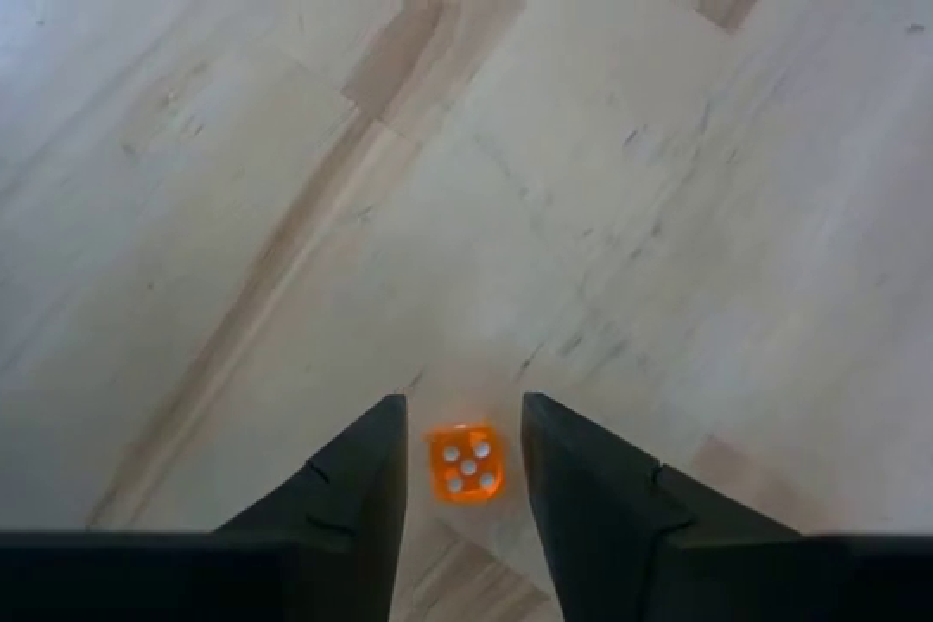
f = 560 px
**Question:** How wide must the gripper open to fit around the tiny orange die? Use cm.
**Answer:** 1.6 centimeters.

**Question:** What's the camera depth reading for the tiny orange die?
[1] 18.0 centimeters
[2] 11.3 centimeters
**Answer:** 2

